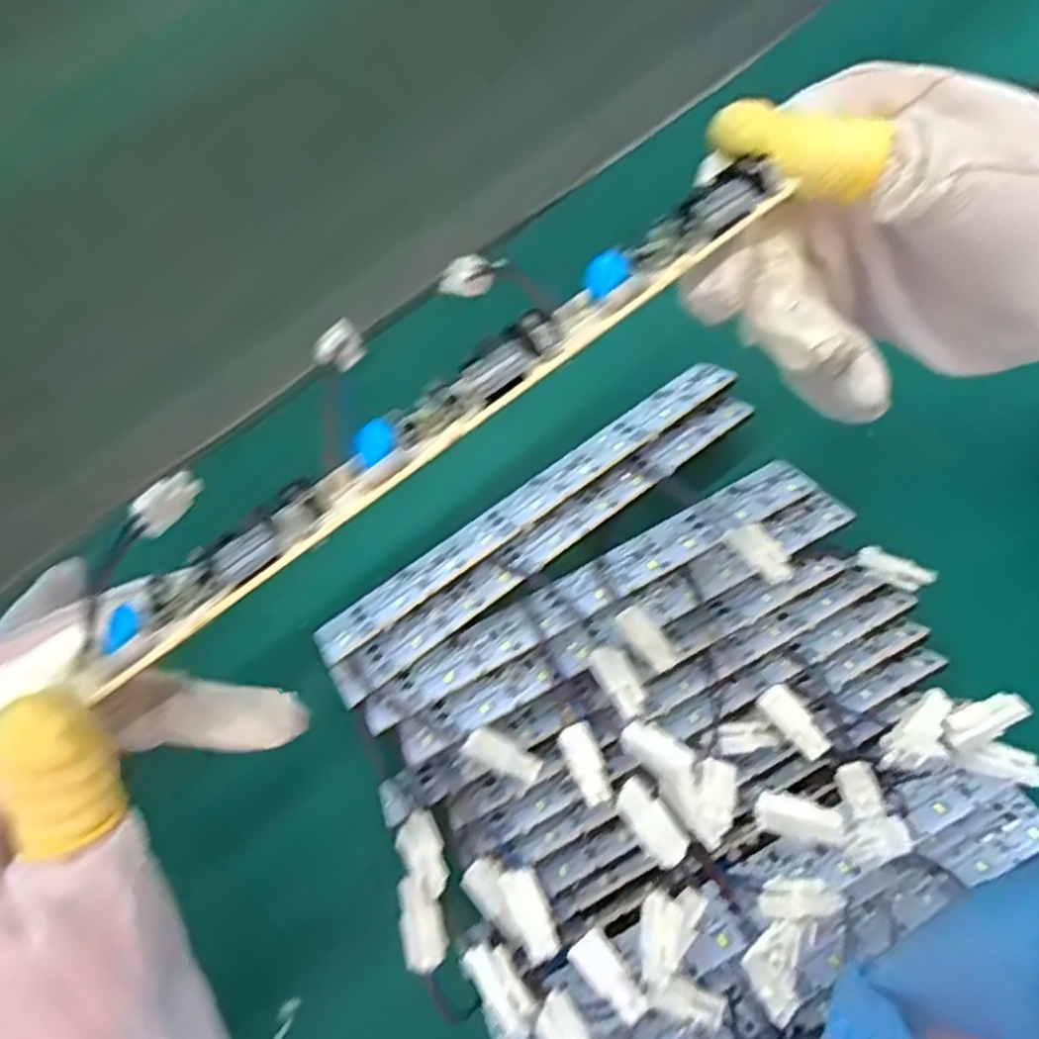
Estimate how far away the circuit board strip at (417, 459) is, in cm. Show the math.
Edge pixels: (88, 703), (786, 179)
Real size ≈ 18.9 cm
Apparent size = √((786 - 88)² + (703 - 179)²) = 873 px
Focal length ≈ 790 px
Depth = focal length × real size / apparent size = 790 × 18.9 / 873 = 17.1 cm
